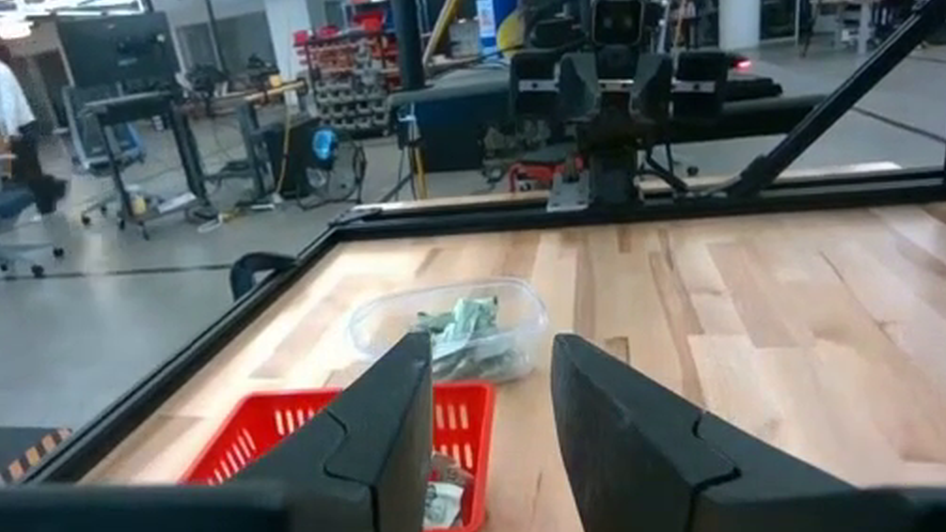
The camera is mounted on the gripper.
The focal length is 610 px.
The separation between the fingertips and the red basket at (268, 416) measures 260 mm.
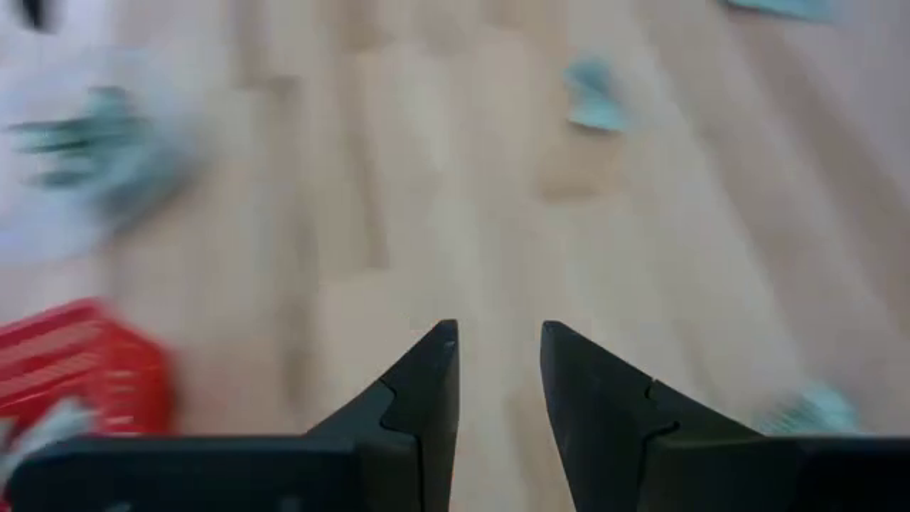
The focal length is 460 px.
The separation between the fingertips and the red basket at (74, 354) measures 243 mm.
